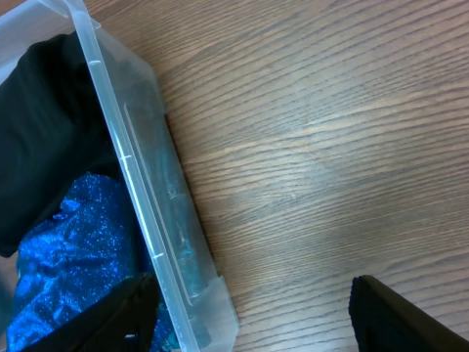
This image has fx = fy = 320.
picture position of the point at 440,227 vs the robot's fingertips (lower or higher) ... higher
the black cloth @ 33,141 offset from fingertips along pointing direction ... 0.172 m
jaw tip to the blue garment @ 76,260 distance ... 0.242 m
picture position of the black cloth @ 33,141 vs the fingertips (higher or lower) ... higher
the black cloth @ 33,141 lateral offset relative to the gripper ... left by 0.181 m
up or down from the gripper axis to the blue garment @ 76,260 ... down
